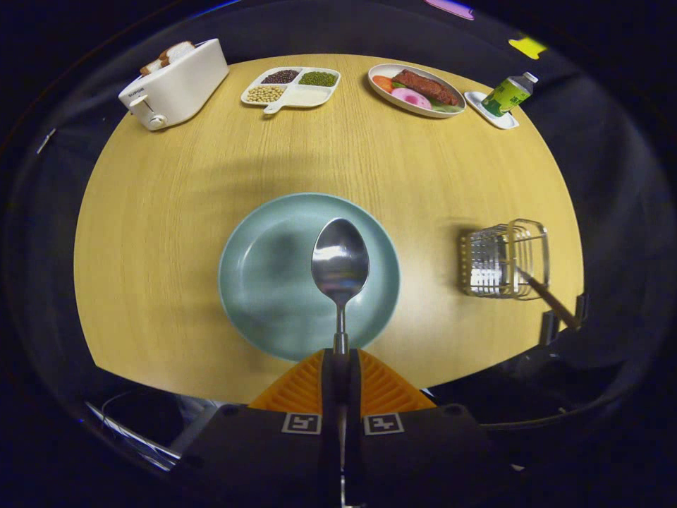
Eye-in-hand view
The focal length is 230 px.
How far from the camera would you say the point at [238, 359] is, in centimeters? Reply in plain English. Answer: The z-distance from the camera to the point at [238, 359] is 25.3 cm.
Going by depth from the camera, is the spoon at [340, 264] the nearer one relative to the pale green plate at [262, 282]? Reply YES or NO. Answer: YES
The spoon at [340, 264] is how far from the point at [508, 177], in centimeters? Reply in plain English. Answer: The distance from the point at [508, 177] to the spoon at [340, 264] is 40.6 cm.
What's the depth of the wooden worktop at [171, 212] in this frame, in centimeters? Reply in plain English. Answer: From the lens, the wooden worktop at [171, 212] is about 26.9 cm away.
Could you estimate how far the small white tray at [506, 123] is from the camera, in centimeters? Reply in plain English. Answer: Relative to the camera, the small white tray at [506, 123] sits at a depth of 34.2 cm.
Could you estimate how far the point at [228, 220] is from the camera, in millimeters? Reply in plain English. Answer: The camera is separated from the point at [228, 220] by 277 mm.
